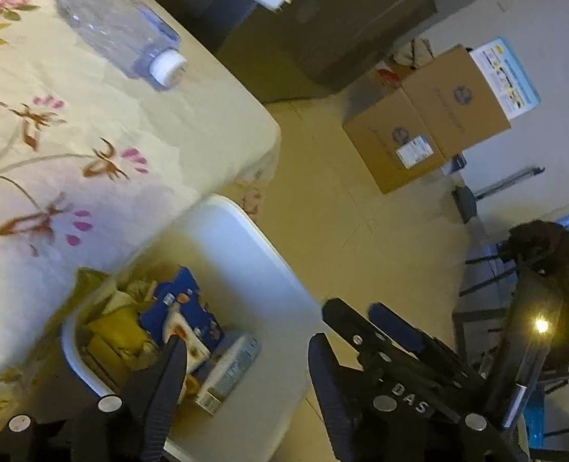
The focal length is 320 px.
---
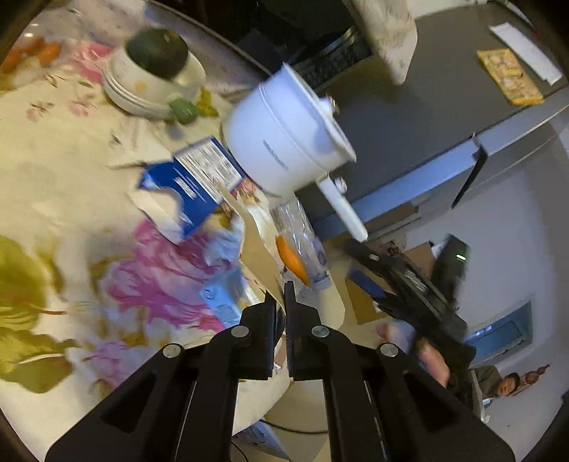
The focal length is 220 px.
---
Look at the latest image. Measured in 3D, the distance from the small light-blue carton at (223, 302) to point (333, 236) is 0.463 metres.
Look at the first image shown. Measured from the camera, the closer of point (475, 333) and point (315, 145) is point (315, 145).
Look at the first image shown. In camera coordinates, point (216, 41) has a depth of 0.445 metres.
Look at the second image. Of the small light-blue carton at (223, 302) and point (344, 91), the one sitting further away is point (344, 91).
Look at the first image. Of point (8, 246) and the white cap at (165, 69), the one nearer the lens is point (8, 246).
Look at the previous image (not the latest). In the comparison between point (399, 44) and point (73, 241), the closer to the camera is point (73, 241).
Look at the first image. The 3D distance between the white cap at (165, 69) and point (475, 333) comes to 1.980 metres.
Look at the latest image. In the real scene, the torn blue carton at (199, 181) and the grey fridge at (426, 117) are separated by 0.617 metres, point to point.
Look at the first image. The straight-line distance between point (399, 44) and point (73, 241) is 1.190 metres.
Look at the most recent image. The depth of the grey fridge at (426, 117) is 0.453 metres.
